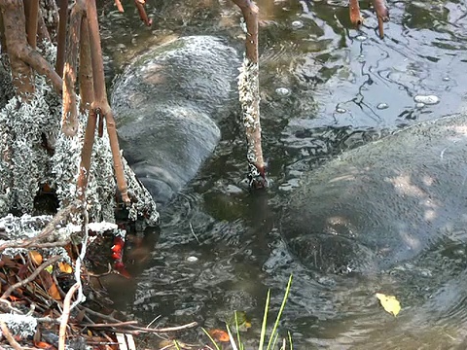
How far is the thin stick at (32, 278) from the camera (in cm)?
284.0
